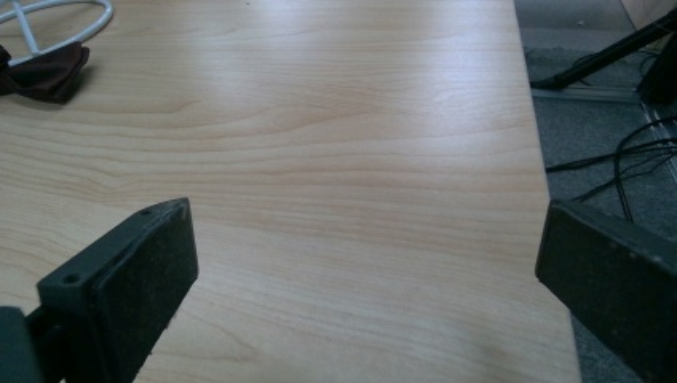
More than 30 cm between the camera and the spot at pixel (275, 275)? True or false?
false
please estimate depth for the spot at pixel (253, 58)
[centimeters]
Around 25.1 cm.
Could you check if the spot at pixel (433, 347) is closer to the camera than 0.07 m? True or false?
false
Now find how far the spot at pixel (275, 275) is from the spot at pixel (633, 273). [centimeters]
Estimated: 11.4 cm.
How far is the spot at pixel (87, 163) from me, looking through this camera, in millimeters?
Depth: 195 mm.
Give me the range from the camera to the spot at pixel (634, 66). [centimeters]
I'd estimate 136.6 cm.
